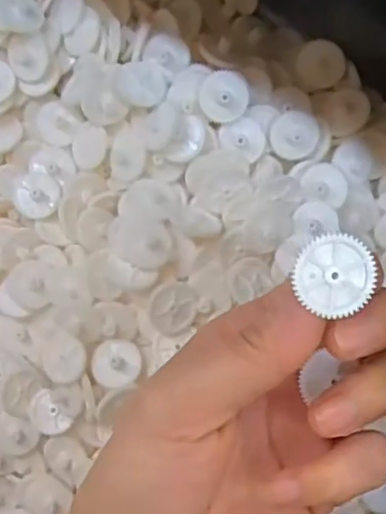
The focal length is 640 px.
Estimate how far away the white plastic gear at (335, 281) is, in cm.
16.6
